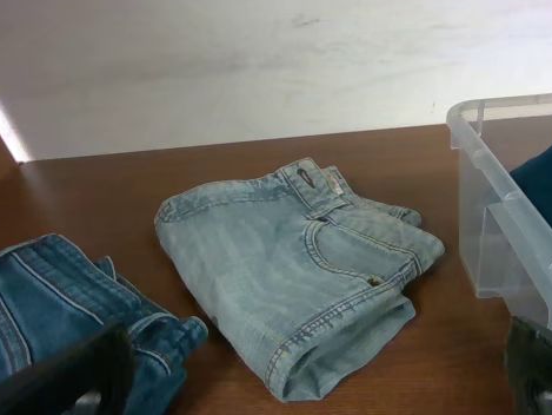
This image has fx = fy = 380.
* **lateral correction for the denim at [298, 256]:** left
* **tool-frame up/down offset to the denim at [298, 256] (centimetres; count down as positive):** 11
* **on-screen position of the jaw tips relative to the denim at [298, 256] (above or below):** below
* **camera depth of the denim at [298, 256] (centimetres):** 33
